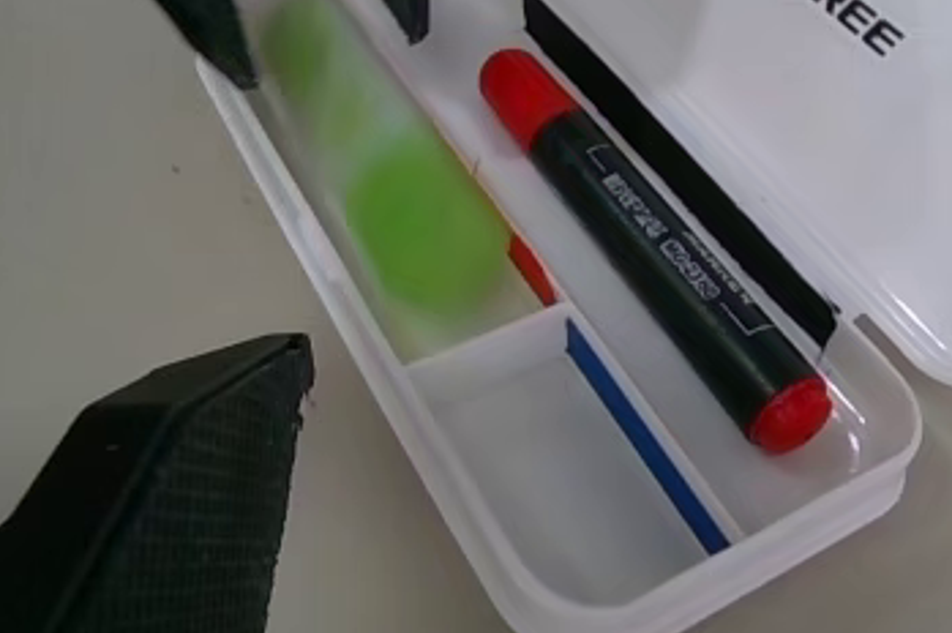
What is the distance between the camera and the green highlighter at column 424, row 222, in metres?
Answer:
0.240 m.
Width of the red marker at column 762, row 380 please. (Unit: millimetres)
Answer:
Roughly 18 mm.
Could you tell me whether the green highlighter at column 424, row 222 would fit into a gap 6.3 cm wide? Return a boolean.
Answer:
true
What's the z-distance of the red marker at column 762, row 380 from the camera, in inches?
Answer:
I'd say 8.0 in.
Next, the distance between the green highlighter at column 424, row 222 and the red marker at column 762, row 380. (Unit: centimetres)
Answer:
roughly 8.5 cm
